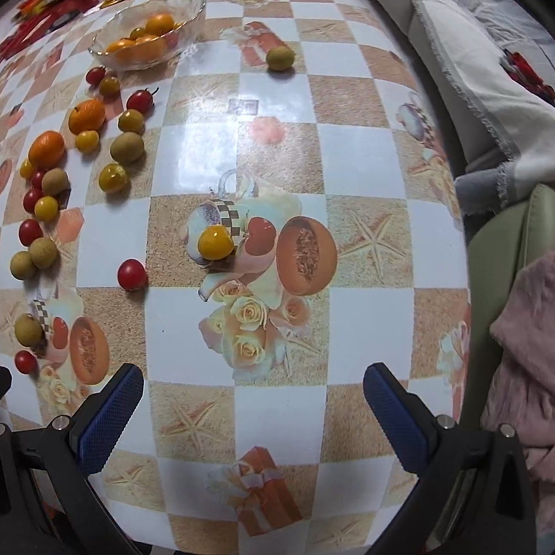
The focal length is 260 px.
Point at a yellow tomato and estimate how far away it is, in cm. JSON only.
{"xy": [215, 242], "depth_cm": 15.6}
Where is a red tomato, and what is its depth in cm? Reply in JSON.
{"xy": [132, 274], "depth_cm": 15.7}
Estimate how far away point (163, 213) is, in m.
0.173
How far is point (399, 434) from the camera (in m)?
0.069
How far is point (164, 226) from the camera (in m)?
0.173
